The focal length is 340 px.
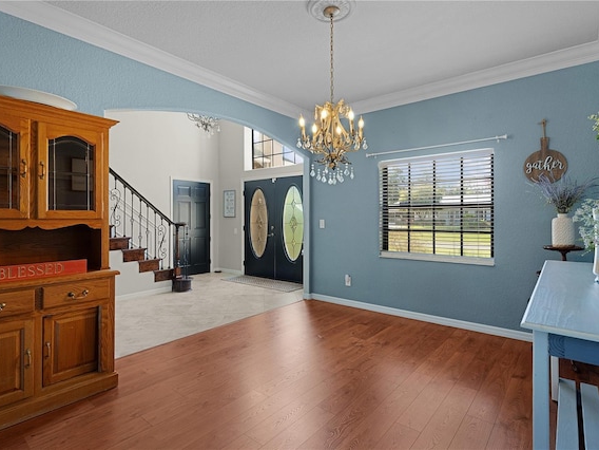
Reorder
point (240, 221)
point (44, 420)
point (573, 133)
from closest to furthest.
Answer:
point (44, 420), point (573, 133), point (240, 221)

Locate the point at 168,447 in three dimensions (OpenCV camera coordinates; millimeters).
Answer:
(-740, 1254, 1925)

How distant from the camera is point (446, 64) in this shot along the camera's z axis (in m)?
3.42

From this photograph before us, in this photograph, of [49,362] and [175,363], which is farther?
[175,363]

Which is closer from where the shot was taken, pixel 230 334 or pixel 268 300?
pixel 230 334

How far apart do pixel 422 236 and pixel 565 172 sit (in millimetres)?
1560

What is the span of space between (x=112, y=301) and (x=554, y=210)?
4077 millimetres

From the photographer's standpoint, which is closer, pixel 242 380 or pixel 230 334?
pixel 242 380

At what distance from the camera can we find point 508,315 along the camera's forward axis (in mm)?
3537

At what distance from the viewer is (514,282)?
138 inches

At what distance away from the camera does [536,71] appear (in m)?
3.34

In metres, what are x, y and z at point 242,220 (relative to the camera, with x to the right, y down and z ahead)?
(-1.28, -0.10, 7.57)

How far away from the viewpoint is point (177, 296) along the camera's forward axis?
5652mm

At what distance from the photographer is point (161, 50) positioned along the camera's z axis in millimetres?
3164

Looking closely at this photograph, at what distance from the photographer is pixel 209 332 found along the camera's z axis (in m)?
3.83

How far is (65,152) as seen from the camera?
2.45 meters

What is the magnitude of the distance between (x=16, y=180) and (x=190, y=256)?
529cm

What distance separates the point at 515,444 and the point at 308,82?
146 inches

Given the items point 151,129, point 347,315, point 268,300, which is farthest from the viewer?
point 151,129

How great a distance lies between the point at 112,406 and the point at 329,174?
11.4 feet

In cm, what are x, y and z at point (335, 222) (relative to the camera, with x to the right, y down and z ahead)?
(54, -4, 496)

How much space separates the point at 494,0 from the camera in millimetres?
2393

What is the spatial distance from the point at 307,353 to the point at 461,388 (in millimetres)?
1334
